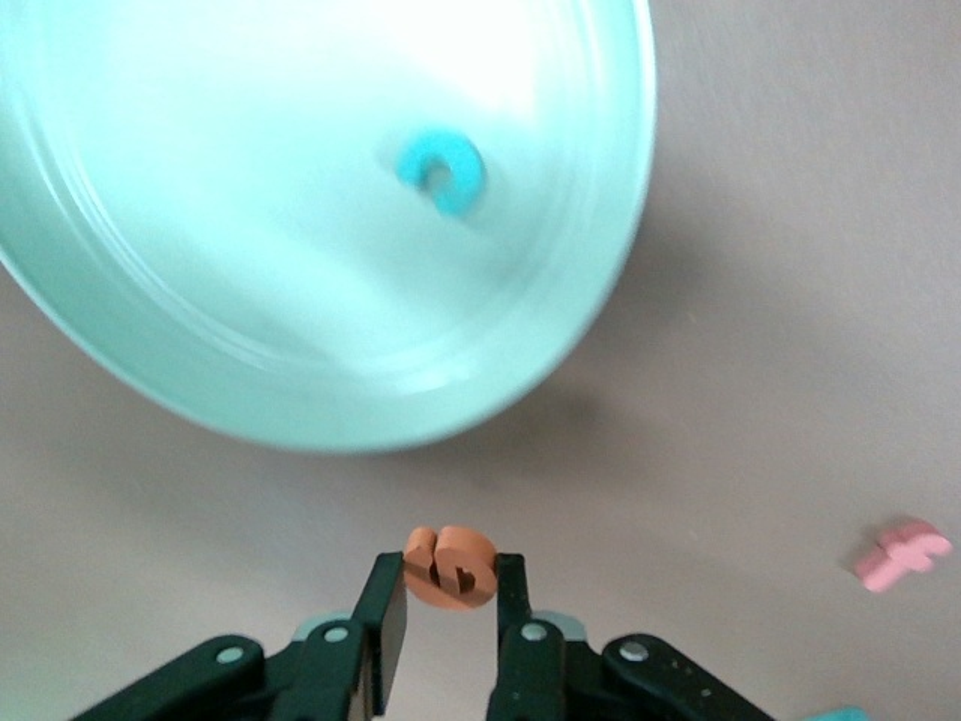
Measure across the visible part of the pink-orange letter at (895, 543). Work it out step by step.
True size ≈ 1.8 cm
Endpoints: (887, 526), (909, 572)
Size in pixels = √((909 - 887)² + (572 - 526)²) = 51 px
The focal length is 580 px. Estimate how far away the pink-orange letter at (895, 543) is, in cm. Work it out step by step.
Distance from the camera = focal length × true size / size in pixels = 580 × 1.8 / 51 = 20.5 cm
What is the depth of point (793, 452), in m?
0.208
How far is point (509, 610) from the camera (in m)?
0.129
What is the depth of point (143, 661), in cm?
29.7
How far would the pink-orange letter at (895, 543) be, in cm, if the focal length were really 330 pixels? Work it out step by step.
Distance from the camera = focal length × true size / size in pixels = 330 × 1.8 / 51 = 11.6 cm
